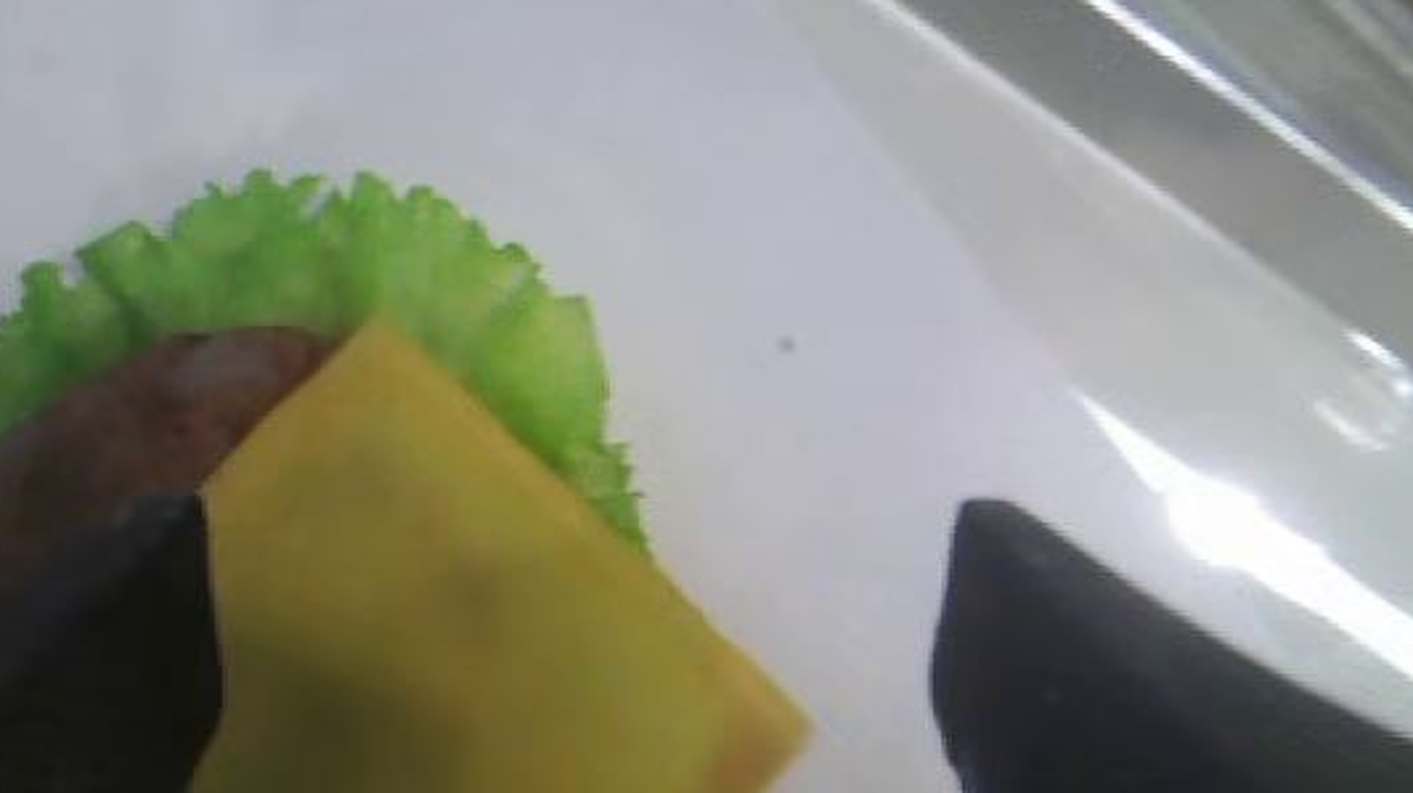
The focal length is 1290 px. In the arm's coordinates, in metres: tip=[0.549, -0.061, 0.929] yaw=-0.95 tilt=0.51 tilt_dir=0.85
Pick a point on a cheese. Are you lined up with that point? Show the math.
Cheese: at (444, 714)
Going straight down, the gripper lands at: (622, 562)
Error right in the picture: about -0.023 m
Error up in the picture: about -0.020 m
Picture right, in the arm's axes = (cos(yaw), sin(yaw)) = (cos(-0.95), sin(-0.95)) = (0.582, -0.813)
Picture up, in the arm's axes = (-sin(yaw), cos(yaw)) = (0.813, 0.582)
Move = error right * picture right + error up * picture up = -0.023 * (0.582, -0.813) + (-0.020) * (0.813, 0.582) = (-0.030, 0.007) m
Goal = tip + move = (0.549, -0.061) + (-0.030, 0.007) = (0.519, -0.054) m
Length of the move = sqrt((-0.030)^2 + 0.007^2) = 0.031 m
Lined up (within 0.02 m)? 0.031 >= 0.02, so no
